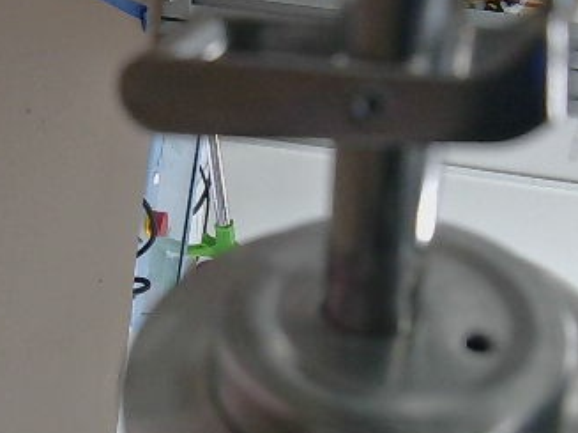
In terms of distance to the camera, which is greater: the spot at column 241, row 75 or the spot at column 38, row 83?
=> The spot at column 38, row 83 is the more distant one.
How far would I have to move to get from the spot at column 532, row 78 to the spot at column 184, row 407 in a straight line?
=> approx 7.1 cm
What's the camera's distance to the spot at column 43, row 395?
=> 49.1 cm from the camera.
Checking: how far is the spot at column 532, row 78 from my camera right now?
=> The spot at column 532, row 78 sits about 11.1 cm away.
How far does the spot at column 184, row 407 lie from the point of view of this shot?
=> 12.7 cm or so.
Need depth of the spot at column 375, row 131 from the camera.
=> Roughly 11.4 cm from the viewpoint.
